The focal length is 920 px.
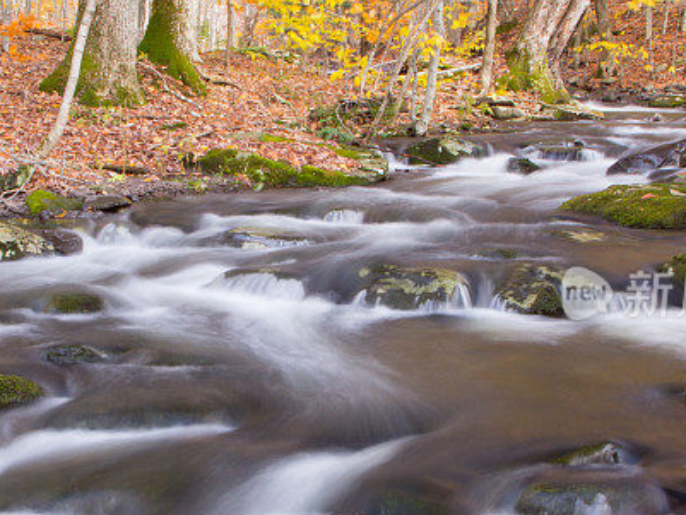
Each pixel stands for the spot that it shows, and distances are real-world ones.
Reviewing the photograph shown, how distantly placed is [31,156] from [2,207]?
3.43ft

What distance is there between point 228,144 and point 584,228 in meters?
5.22

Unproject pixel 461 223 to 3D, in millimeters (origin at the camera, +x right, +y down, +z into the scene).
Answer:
(1314, -380, 10539)

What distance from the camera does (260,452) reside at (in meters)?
5.28

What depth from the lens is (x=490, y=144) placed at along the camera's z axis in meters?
14.6

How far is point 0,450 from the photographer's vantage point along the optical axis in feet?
16.4

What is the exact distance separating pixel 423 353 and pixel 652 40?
881 inches

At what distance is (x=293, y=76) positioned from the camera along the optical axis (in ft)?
65.4

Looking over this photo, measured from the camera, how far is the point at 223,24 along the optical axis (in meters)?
54.9

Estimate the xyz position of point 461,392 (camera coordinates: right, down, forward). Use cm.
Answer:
(76, 89, 606)

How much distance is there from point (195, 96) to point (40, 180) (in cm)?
445

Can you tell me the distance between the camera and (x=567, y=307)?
7.68 meters

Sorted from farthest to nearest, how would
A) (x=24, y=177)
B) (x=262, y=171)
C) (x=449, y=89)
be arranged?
(x=449, y=89), (x=262, y=171), (x=24, y=177)

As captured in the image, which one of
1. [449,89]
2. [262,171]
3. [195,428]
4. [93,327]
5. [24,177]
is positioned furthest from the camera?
[449,89]

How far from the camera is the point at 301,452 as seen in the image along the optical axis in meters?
5.33

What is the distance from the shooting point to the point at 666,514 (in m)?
4.29

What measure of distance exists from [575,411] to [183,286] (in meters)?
4.26

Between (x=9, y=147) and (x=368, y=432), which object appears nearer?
(x=368, y=432)

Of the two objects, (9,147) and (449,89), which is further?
(449,89)

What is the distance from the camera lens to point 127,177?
11551 mm

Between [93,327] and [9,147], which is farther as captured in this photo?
[9,147]

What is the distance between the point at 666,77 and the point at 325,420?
2066 cm

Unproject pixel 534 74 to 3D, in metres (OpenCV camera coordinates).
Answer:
(3.77, -3.62, 18.82)
